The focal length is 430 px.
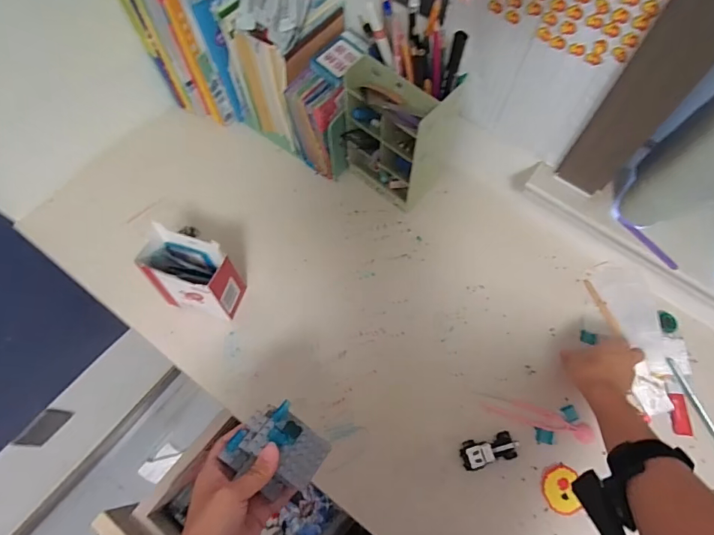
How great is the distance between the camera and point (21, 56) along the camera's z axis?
1.932ft

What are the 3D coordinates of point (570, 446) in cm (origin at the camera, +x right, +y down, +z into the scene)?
(27.3, 22.8, 53.0)

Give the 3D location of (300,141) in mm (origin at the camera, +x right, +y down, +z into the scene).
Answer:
(-84, -191, 664)

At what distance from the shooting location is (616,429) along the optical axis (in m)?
0.42

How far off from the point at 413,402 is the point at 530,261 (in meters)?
0.28

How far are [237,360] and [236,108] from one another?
402mm

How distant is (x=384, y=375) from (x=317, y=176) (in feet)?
1.08

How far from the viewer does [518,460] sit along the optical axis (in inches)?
20.68

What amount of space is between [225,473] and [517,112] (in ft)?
1.71

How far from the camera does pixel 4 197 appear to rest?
638mm

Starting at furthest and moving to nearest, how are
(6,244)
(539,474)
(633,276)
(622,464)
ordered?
(6,244) → (633,276) → (539,474) → (622,464)

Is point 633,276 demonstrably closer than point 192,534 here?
No

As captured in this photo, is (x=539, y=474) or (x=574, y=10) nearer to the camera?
(x=574, y=10)

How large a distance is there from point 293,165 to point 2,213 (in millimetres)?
412

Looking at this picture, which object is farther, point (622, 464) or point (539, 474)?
point (539, 474)

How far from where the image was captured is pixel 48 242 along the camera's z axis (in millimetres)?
673

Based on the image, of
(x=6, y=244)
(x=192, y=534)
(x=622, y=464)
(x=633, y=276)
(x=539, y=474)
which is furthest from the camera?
(x=6, y=244)

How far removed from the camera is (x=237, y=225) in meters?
0.67

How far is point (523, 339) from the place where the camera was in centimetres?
58.9

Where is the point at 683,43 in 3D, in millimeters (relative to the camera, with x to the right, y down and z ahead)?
(281, -193, 350)

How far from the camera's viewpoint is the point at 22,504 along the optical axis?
1.08 metres

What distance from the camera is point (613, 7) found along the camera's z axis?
1.252 ft

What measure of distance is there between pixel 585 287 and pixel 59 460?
4.037ft
